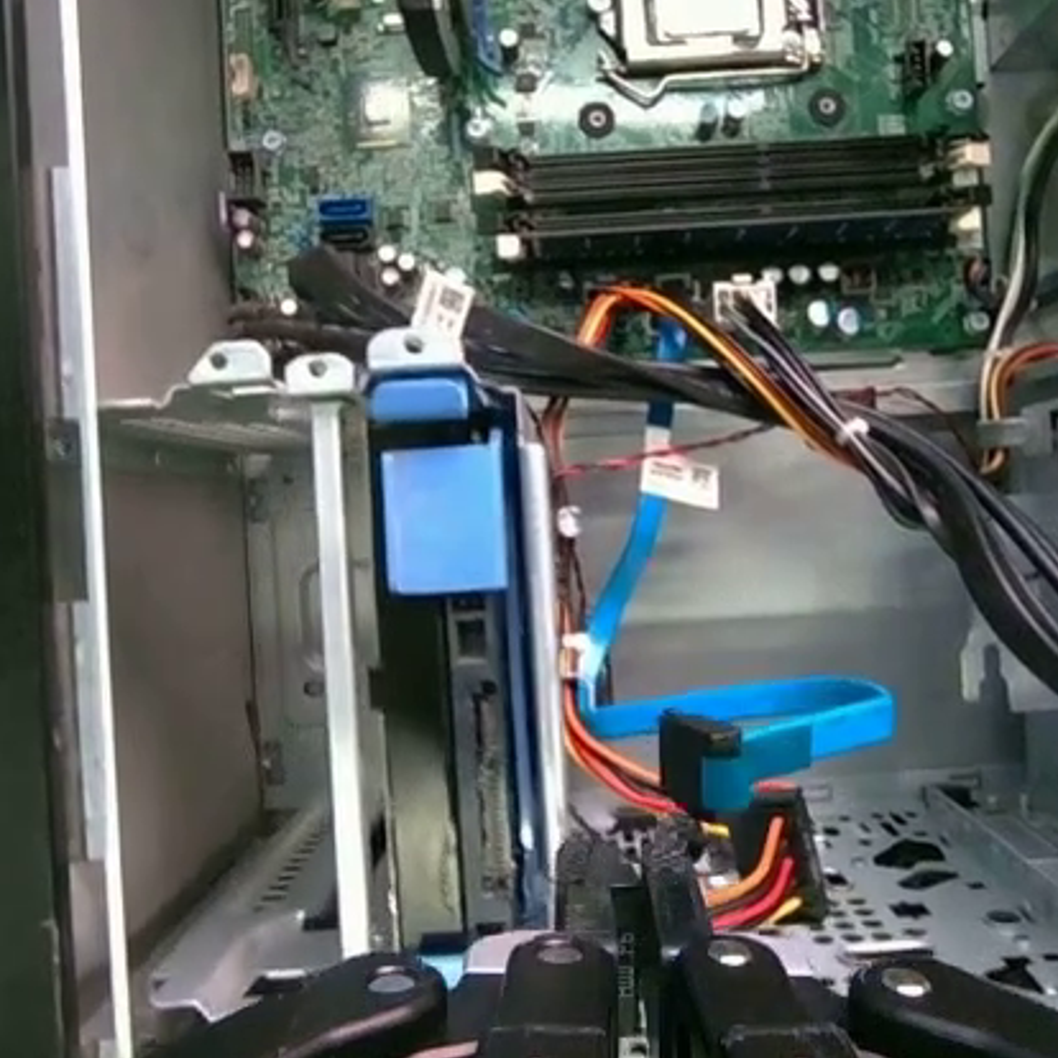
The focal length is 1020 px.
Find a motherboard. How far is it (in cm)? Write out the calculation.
Pixel: (540, 80)
Edge pixels: (228, 107), (980, 107)
Size in the image = 980 − 228 = 752 px
Actual size ≈ 24.2 cm
Depth = focal length × actual size / size in the image = 1020 × 24.2 / 752 = 32.8 cm
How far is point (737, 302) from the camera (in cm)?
30.0
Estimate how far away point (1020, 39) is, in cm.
31.7
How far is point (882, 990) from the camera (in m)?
0.109
